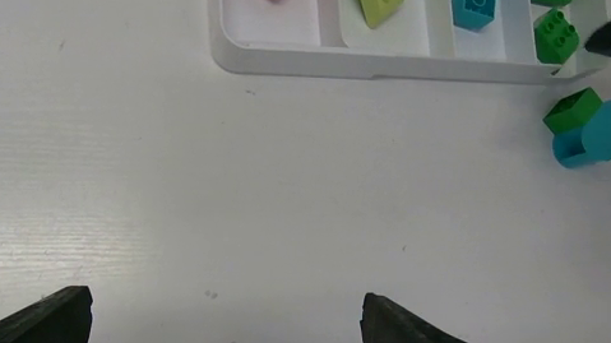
Sliding the green brick at <573, 110> over to the white tray at <308, 29> would move it in the image in this vertical direction: up.
From the white tray at <308, 29>, the jaws are off to the left as seen in the photo.
From the camera's view, relative to the white tray at <308, 29>, the green brick at <573, 110> is on the right.
